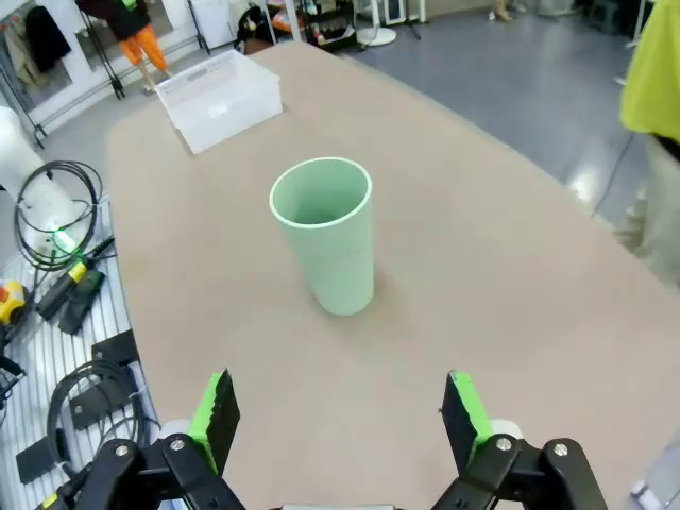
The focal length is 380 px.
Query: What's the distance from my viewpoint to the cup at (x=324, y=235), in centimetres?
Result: 30.5 cm
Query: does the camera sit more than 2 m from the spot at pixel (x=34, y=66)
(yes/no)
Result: Yes
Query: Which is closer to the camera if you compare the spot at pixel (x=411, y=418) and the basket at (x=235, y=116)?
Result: The spot at pixel (x=411, y=418)
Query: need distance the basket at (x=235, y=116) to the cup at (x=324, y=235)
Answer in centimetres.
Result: 45.9 cm
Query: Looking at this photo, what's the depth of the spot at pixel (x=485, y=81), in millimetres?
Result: 2311 mm
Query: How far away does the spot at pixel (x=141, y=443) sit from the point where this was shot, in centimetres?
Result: 49.4 cm
